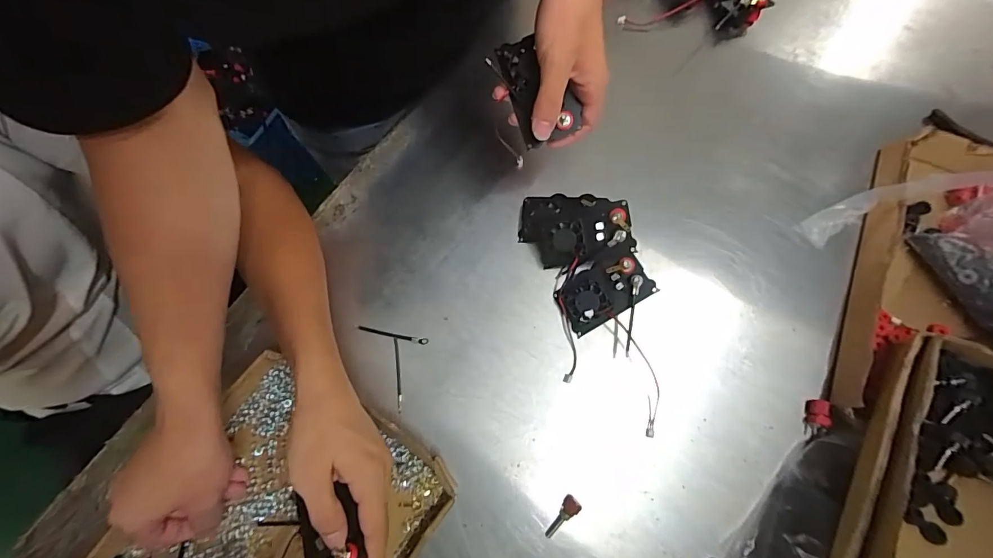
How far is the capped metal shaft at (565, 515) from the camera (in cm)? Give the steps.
Edge pixels: (573, 495), (548, 538)
Real size: about 4.5 cm
Size in the image = sqrt((573 - 548)^2 + (538 - 495)^2) = 50 px
Focal length: about 420 px
Distance from the camera = focal length * real size / size in the image = 420 * 4.5 / 50 = 37.8 cm
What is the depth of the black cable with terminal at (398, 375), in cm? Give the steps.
Edge pixels: (396, 338), (400, 413)
Real size: about 7.5 cm
Size in the image = sqrt((400 - 396)^2 + (413 - 338)^2) = 75 px
Distance from the camera = focal length * real size / size in the image = 420 * 7.5 / 75 = 42.0 cm
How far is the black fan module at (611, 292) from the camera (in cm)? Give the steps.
Edge pixels: (563, 312), (641, 264)
Real size: about 9.3 cm
Size in the image = sqrt((641 - 563)^2 + (312 - 264)^2) = 92 px
Distance from the camera = focal length * real size / size in the image = 420 * 9.3 / 92 = 42.5 cm
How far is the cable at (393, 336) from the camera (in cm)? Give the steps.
Edge pixels: (358, 328), (428, 342)
Real size: about 7.4 cm
Size in the image = sqrt((428 - 358)^2 + (342 - 328)^2) = 71 px
Distance from the camera = focal length * real size / size in the image = 420 * 7.4 / 71 = 43.8 cm
